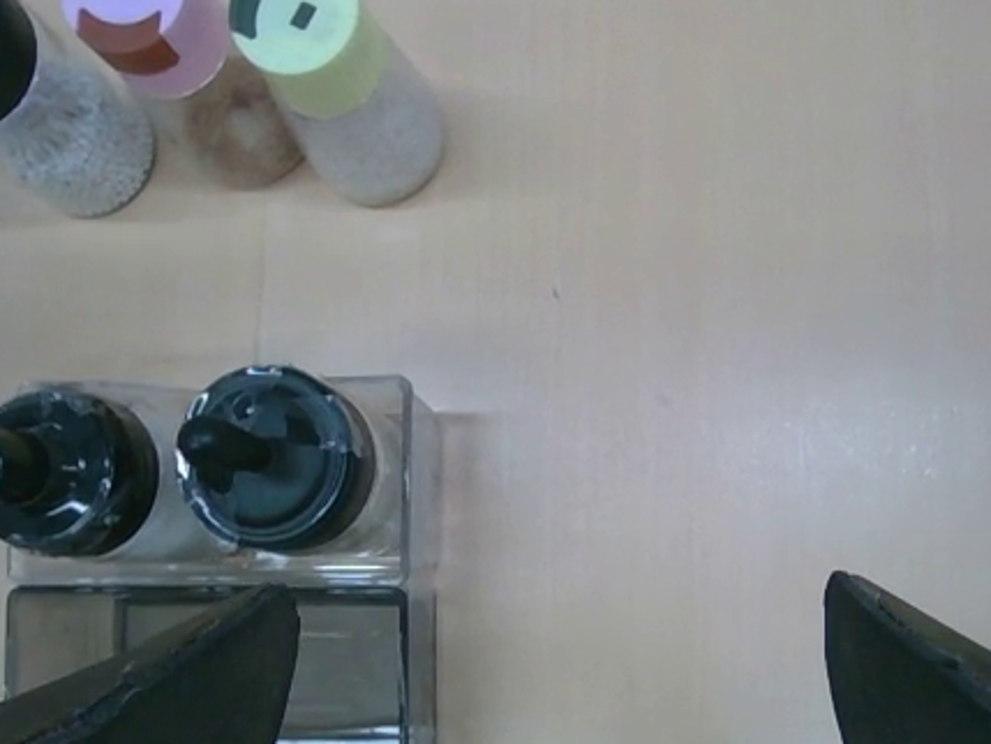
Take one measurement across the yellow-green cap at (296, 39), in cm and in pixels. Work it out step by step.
Real span: about 4.3 cm
Edges: (254, 65), (359, 2)
Span in pixels = sqrt((359 - 254)^2 + (65 - 2)^2) = 122 px
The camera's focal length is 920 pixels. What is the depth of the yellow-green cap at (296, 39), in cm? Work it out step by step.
Depth = focal length * real span / span in pixels = 920 * 4.3 / 122 = 32.4 cm
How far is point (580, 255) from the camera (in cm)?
41.2
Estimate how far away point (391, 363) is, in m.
0.414
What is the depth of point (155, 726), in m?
0.101
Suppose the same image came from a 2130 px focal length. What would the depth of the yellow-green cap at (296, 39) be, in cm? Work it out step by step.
Depth = focal length * real span / span in pixels = 2130 * 4.3 / 122 = 75.1 cm
